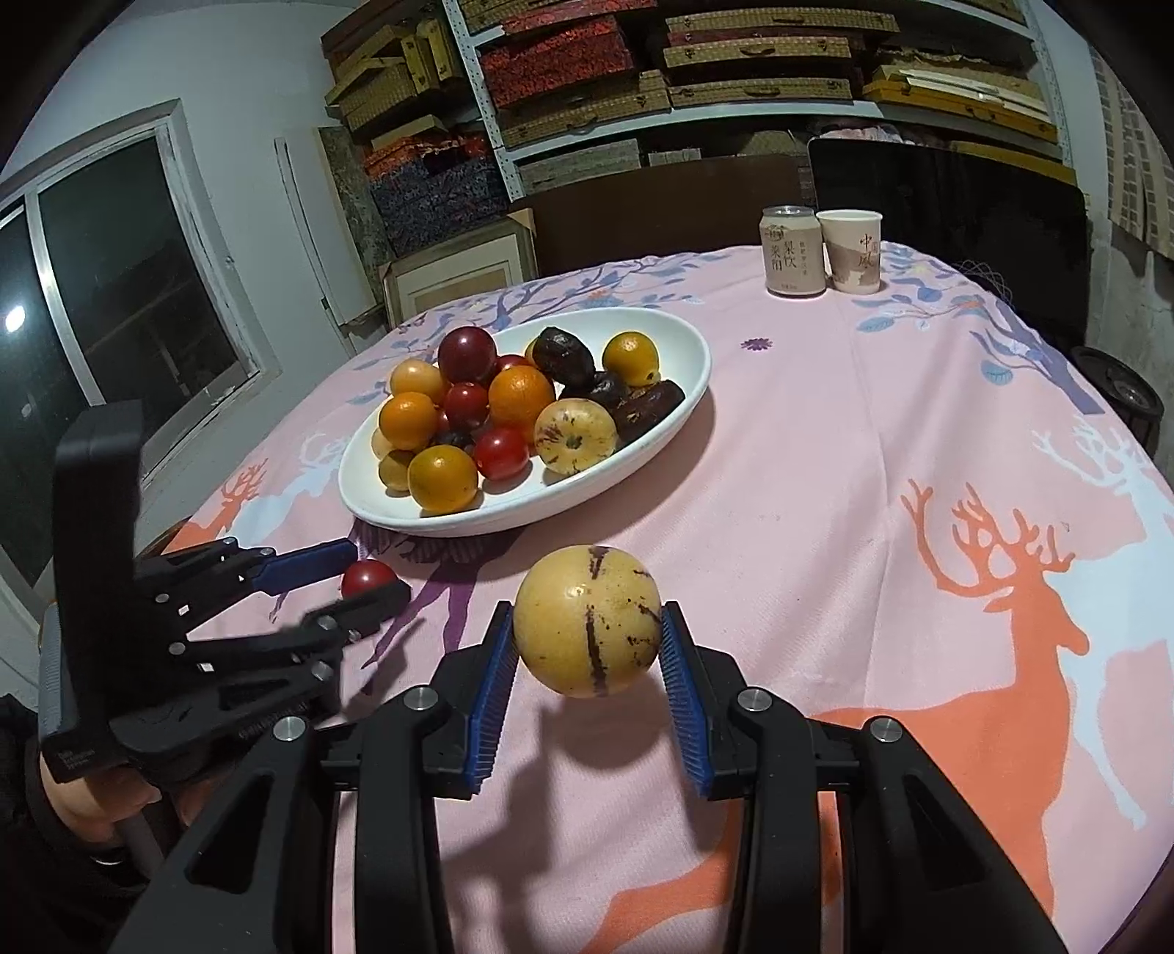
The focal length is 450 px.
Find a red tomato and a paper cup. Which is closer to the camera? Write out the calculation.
Red tomato: pixel (503, 452), depth ≈ 23.6 cm
Paper cup: pixel (850, 230), depth ≈ 32.5 cm
Compare the depths: 23.6 < 32.5
Answer: red tomato
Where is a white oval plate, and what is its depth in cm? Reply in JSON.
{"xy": [544, 494], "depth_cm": 18.6}
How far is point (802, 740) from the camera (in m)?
0.065
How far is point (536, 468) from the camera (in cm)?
25.2
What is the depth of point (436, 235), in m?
1.410
